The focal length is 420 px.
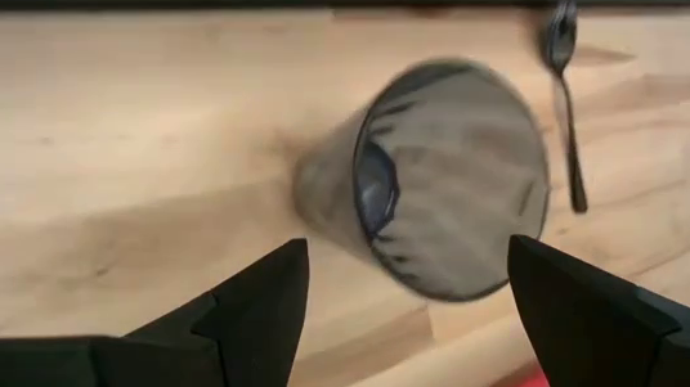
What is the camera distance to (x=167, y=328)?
63mm

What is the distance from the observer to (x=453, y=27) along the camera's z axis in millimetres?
288

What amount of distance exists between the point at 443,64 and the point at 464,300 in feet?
0.281

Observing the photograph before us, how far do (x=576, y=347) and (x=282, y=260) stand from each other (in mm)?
60

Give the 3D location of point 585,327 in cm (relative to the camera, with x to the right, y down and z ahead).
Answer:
(4.3, 2.4, 7.2)

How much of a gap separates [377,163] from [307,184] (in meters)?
0.044

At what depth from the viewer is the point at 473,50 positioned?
295 mm

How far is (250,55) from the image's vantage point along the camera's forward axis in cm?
23.2

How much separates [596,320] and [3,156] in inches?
9.06

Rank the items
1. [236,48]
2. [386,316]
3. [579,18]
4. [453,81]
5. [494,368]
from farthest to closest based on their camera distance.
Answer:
[579,18]
[494,368]
[386,316]
[236,48]
[453,81]

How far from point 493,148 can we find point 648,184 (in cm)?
29.9

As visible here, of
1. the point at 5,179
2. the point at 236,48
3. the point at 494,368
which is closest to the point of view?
the point at 5,179

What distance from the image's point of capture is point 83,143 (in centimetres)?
20.1

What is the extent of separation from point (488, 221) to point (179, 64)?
172mm

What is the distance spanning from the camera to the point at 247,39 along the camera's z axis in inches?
9.11

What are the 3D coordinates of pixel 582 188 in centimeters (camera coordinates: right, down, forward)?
(20.0, -0.4, 33.8)

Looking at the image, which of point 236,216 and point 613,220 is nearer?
point 236,216

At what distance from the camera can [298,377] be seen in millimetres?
241

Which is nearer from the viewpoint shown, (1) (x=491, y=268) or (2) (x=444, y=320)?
(1) (x=491, y=268)

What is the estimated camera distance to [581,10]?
0.344 m

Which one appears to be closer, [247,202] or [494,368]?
[247,202]

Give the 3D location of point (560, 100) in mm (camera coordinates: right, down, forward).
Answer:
(178, -77, 331)

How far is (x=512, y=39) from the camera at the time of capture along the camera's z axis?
311 mm
